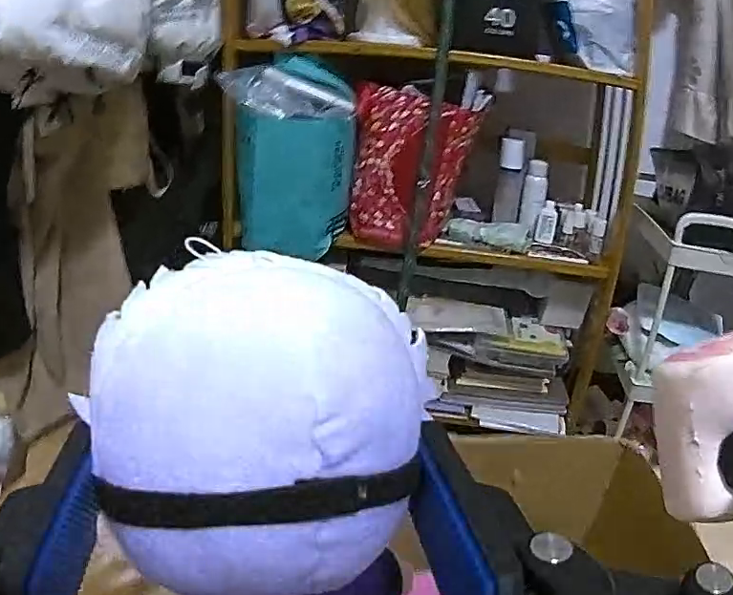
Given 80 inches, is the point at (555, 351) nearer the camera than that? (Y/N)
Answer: Y.
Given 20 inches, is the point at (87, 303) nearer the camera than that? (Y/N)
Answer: N.
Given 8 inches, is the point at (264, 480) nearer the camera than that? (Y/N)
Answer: Y.
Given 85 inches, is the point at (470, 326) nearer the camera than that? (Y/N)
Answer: Y.
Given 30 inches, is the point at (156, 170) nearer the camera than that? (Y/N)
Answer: N.
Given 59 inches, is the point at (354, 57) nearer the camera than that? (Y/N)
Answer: Y.
